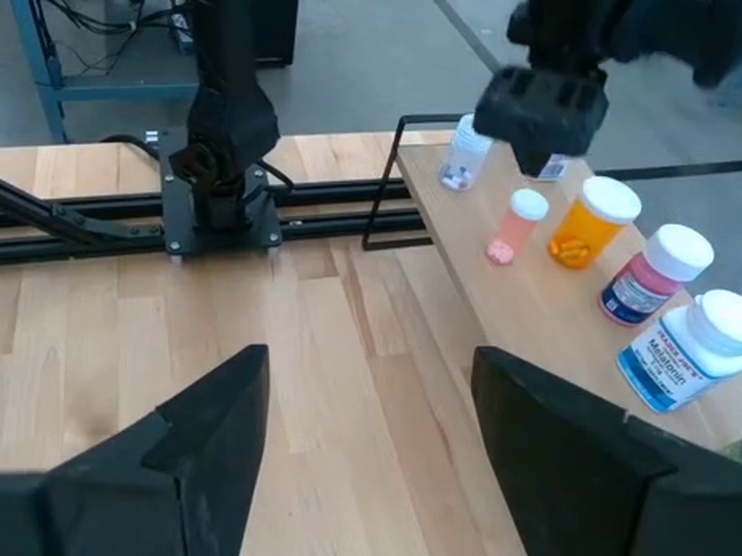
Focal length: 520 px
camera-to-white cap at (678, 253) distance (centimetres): 35.1
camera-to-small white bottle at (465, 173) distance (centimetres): 46.5
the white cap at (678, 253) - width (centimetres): 3.8
